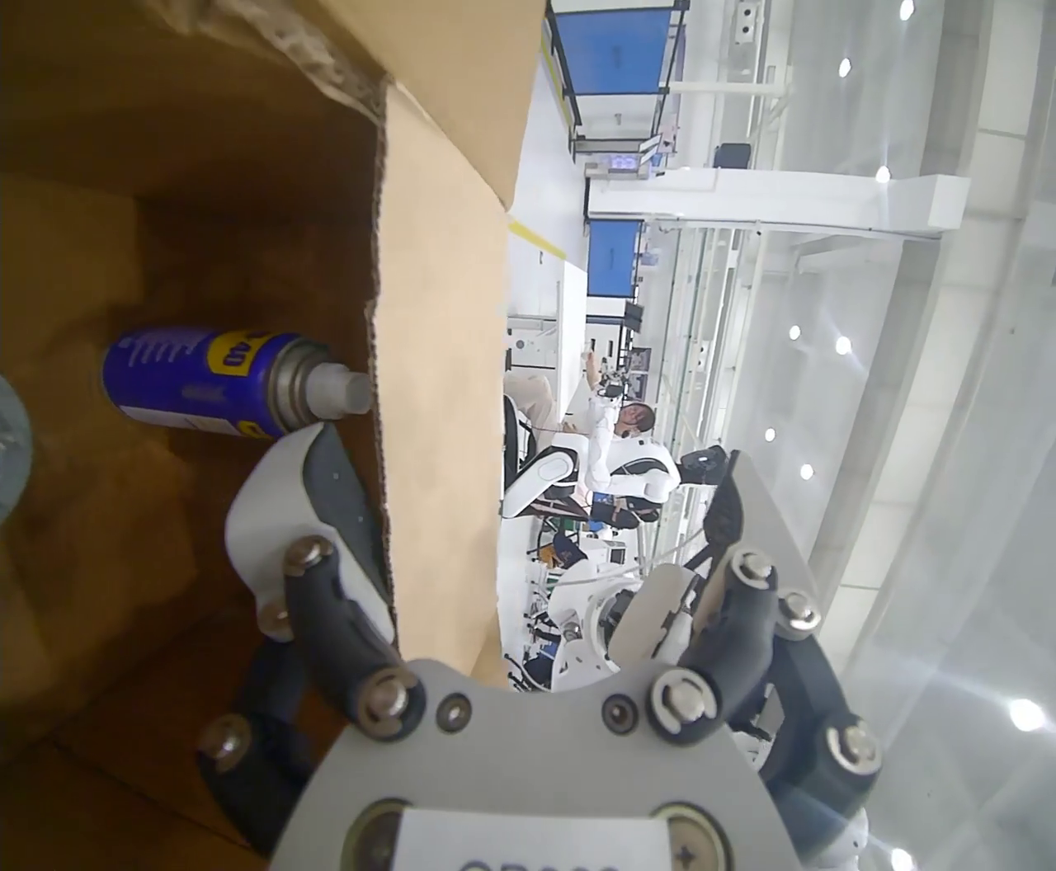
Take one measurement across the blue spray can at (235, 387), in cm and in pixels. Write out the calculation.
Physical size ≈ 4.1 cm
Edge pixels: (233, 436), (239, 330)
Apparent size = √((239 − 233)² + (436 − 330)²) = 106 px
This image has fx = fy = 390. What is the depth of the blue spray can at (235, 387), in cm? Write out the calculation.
Distance from the camera = focal length × physical size ÷ apparent size = 390 × 4.1 ÷ 106 = 15.1 cm
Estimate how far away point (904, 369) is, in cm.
545.0
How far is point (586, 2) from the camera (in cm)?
269.6
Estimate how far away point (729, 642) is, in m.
0.068
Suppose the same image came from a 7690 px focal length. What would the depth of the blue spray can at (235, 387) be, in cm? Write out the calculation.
Distance from the camera = focal length × physical size ÷ apparent size = 7690 × 4.1 ÷ 106 = 297.4 cm
